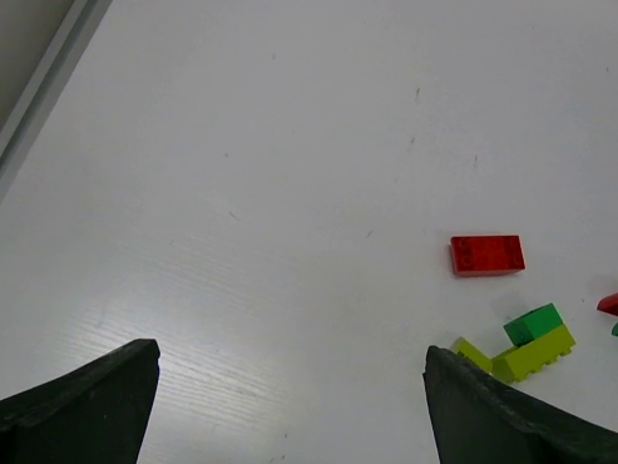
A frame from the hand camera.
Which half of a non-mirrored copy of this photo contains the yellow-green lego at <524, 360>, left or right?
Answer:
right
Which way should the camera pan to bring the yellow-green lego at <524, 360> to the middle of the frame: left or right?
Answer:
right
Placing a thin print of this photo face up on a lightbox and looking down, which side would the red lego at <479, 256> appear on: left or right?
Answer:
right
